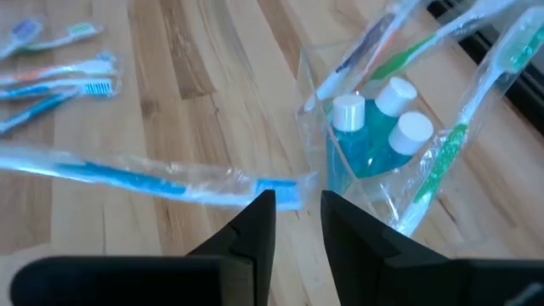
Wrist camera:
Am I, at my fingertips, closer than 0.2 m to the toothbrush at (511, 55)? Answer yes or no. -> Yes.
